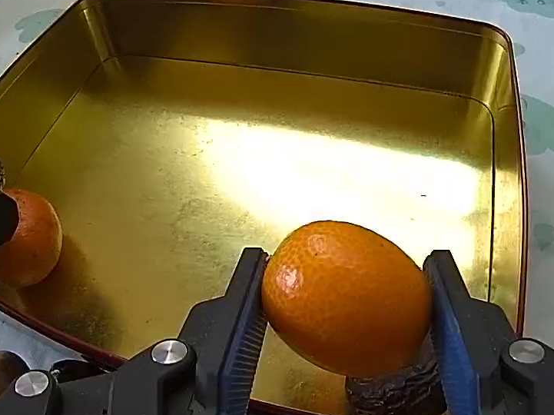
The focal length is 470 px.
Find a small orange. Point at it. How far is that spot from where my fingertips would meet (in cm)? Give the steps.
Where the fingertips would meet: at (350, 272), depth ≈ 12.9 cm
Small orange: at (346, 297), depth ≈ 9.3 cm
Forward = object depth − fingertip depth = 9.3 − 12.9 = -3.6 cm
Right of the fingertips ≈ -0.1 cm
Down from the fingertips ≈ -0.5 cm
Straight-line distance = √(forward² + right² + down²) = √((-3.6)² + (-0.1)² + (-0.5)²) = 3.6 cm
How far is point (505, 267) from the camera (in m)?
0.150
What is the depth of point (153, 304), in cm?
16.8
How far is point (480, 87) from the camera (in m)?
0.231
